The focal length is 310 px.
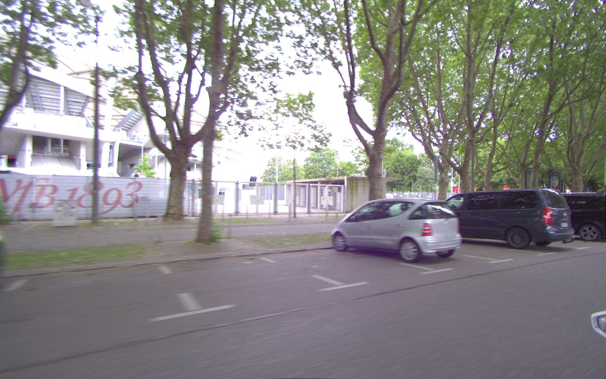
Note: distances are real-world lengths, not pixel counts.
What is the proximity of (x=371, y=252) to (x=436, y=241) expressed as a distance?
206 cm

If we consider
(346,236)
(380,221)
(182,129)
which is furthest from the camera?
(182,129)

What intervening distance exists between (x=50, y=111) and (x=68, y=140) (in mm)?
6894

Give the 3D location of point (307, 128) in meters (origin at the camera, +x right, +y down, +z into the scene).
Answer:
(0.16, -4.33, 22.17)

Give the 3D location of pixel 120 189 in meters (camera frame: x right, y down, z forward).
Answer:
(-11.87, -0.17, 19.93)

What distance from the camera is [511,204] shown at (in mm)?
10279

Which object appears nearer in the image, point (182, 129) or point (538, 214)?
point (538, 214)

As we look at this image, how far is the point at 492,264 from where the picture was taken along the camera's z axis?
7.00 meters

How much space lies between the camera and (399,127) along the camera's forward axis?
2755 cm

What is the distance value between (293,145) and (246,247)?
12.0 meters

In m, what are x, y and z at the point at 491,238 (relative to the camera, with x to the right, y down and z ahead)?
(7.55, 1.81, 12.60)

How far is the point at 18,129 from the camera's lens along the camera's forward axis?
152ft

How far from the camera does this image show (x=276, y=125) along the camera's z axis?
21560 mm

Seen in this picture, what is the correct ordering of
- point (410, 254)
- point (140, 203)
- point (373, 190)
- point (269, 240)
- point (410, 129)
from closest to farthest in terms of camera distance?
point (410, 254)
point (269, 240)
point (373, 190)
point (140, 203)
point (410, 129)

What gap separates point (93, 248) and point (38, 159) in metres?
57.1

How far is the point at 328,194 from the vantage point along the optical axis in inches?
1104

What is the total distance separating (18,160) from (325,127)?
180 ft

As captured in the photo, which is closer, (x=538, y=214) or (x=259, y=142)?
(x=538, y=214)

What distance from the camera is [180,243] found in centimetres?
971

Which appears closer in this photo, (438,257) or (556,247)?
(438,257)

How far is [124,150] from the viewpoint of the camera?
3058 inches

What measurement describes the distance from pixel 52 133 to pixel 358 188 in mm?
49976

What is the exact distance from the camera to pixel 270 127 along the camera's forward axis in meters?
21.0
